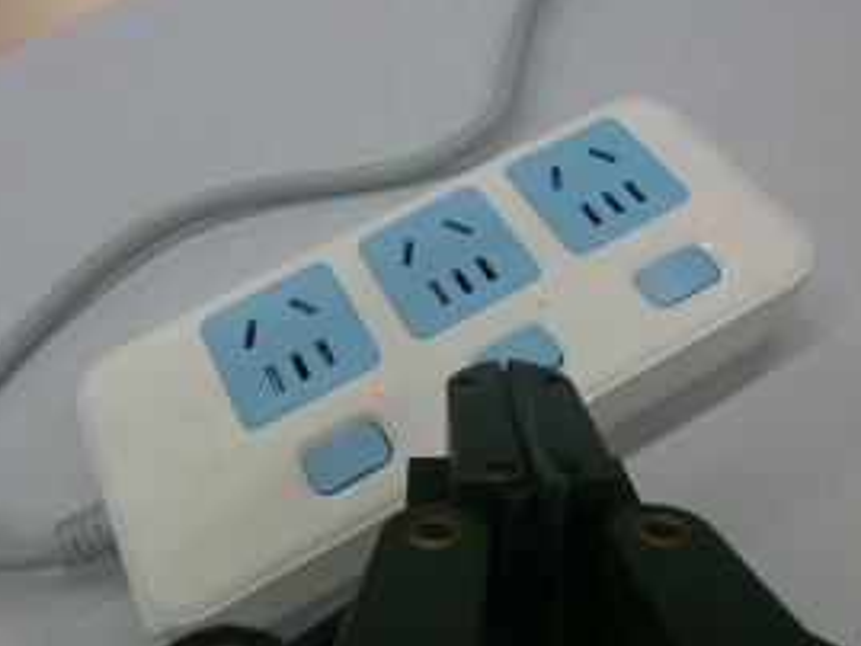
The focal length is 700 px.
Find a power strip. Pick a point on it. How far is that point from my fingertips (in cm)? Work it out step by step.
Where the fingertips would meet: pixel (507, 417), depth ≈ 11.4 cm
Power strip: pixel (171, 442), depth ≈ 15.2 cm
Forward = object depth - fingertip depth = 15.2 - 11.4 = 3.8 cm
Right of the fingertips ≈ -7.0 cm
Down from the fingertips ≈ 0.8 cm
Total distance = sqrt(forward^2 + right^2 + down^2) = sqrt(3.8^2 + (-7.0)^2 + 0.8^2) = 8.0 cm
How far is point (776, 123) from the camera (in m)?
0.22
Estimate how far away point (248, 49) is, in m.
0.26
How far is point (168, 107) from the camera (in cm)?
25.1
